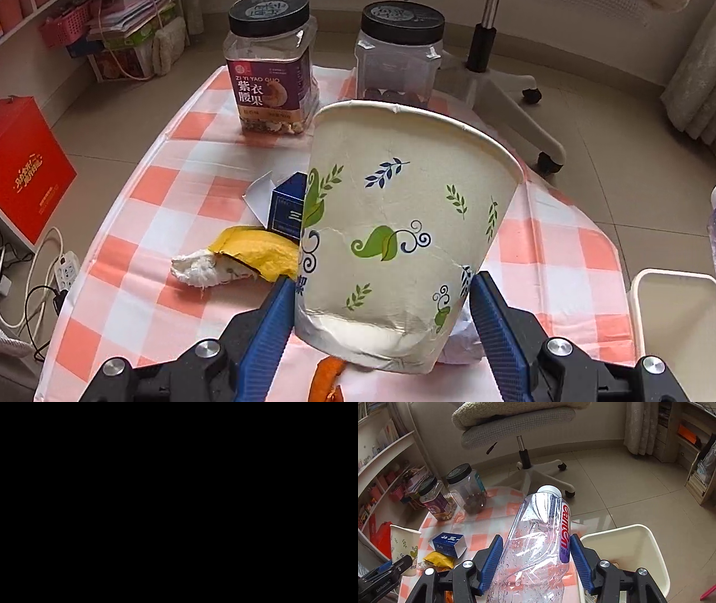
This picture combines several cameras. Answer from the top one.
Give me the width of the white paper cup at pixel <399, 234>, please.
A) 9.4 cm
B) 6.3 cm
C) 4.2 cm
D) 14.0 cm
B) 6.3 cm

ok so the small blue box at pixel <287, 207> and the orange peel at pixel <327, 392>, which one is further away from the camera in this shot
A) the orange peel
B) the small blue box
B) the small blue box

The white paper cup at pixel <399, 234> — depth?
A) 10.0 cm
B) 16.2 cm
A) 10.0 cm

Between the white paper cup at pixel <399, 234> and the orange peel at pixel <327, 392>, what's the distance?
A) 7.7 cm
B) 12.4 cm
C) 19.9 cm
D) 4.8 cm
C) 19.9 cm

